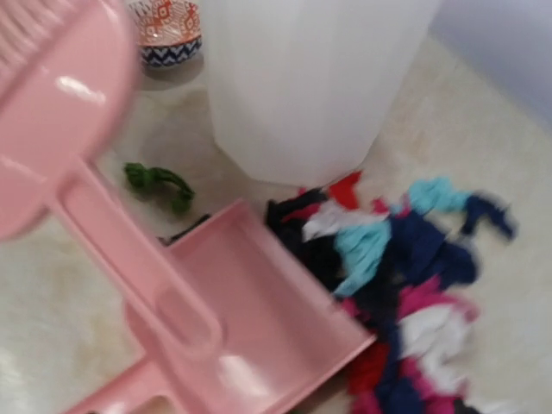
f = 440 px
depth from camera for pixel column 311, row 47
It's 27.4 cm away.

Need depth of pixel column 463, row 191 from the camera.
It's roughly 42.8 cm from the lens.

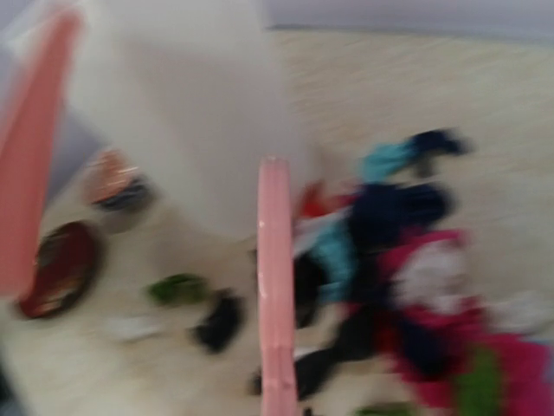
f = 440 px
depth from camera for pixel column 403, row 67
It's 55.6 cm away.

Need depth of pixel column 403, row 226 from the camera.
It's roughly 37.7 cm from the lens.

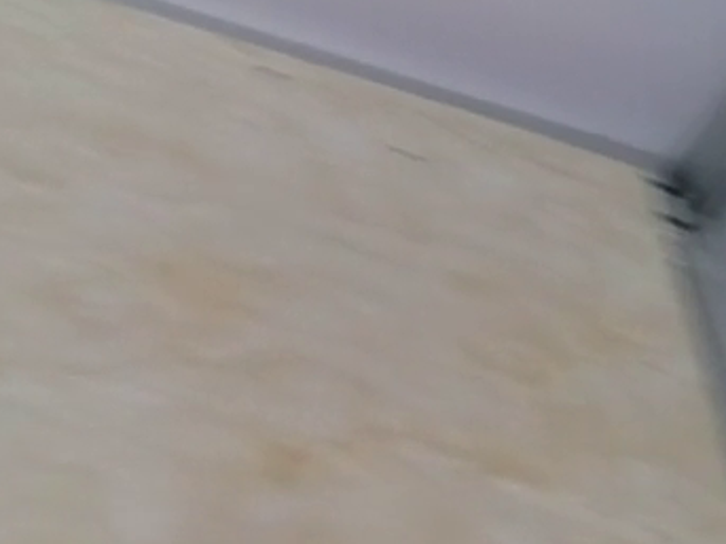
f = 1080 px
depth from camera for pixel column 553, row 155
It's 52.4 cm away.

Need depth of pixel column 280, row 297 from the camera.
It's roughly 38.0 cm from the lens.

